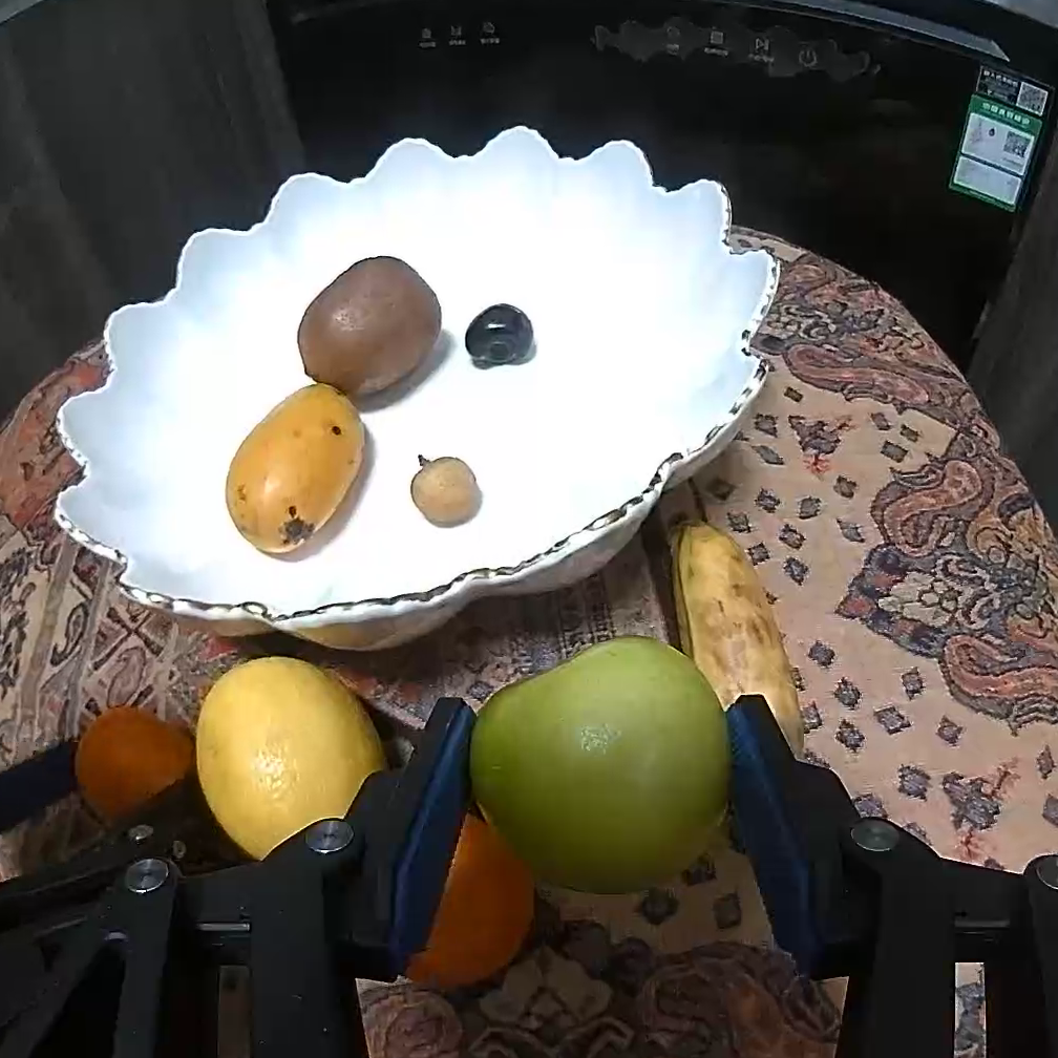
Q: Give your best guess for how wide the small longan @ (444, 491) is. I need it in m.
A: ~0.025 m
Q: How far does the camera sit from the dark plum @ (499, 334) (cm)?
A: ~26.1 cm
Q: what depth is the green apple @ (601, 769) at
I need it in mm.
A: ~98 mm
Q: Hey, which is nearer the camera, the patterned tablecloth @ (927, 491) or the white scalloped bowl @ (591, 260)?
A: the patterned tablecloth
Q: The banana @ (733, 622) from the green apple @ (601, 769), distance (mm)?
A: ~93 mm
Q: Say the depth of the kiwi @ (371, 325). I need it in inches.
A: ~9.3 in
